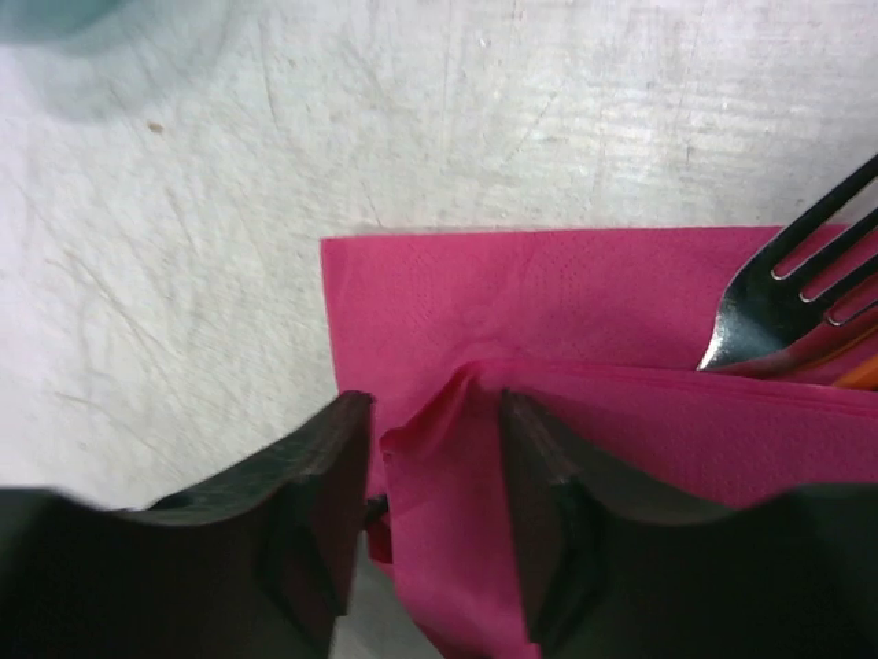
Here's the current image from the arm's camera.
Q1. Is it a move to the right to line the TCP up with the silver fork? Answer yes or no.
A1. Yes

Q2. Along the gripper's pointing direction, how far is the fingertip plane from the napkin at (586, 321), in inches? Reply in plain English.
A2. The gripper's remaining advance to be level with the napkin is 0.3 inches.

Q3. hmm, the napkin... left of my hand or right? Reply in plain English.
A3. To reach the napkin, the hand has to go right.

